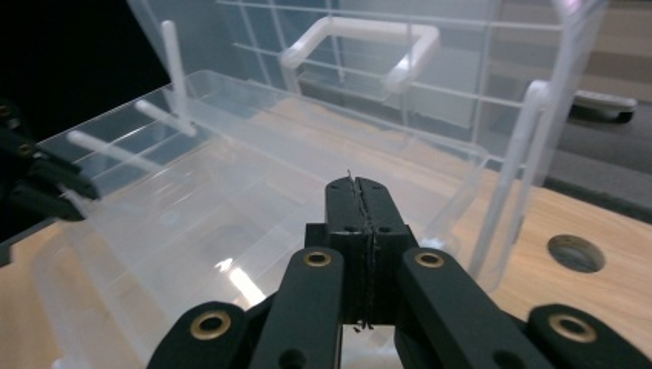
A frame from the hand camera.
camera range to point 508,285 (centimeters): 32
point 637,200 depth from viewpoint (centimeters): 115
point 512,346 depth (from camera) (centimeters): 5
